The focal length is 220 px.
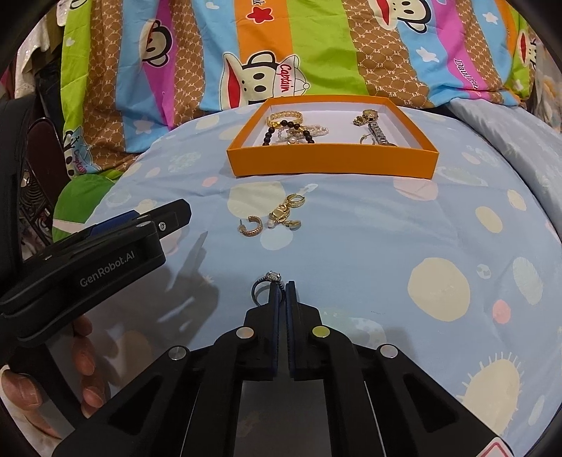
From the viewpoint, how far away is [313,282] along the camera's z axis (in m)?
0.133

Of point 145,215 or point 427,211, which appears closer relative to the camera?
point 145,215

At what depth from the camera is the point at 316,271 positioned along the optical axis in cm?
13.7

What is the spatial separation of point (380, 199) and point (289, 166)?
9.0cm

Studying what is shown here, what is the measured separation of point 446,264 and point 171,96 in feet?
2.336

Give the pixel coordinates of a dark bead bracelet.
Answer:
[289,133]

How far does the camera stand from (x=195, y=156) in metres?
0.280

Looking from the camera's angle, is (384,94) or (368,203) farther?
(384,94)

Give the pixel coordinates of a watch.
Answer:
[372, 122]

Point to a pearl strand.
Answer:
(316, 130)

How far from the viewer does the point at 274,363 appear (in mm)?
70

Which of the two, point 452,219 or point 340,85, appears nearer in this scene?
point 452,219

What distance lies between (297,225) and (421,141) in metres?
0.176

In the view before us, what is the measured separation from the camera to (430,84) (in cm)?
30.0

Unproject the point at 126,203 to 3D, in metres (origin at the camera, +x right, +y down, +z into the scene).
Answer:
(-0.214, -0.046, 0.240)

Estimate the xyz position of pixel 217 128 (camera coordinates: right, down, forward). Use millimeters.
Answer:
(-114, -191, 337)

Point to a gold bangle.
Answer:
(285,116)

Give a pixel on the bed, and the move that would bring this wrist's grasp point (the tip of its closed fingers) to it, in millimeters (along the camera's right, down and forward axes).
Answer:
[386,229], offset (76, -42, 20)

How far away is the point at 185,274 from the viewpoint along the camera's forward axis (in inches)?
5.98

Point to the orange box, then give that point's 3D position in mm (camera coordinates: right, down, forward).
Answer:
(331, 160), at (45, -70, 188)

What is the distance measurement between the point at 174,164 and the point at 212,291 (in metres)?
0.229

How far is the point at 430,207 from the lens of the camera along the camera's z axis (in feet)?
0.508

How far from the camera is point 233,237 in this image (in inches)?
6.62
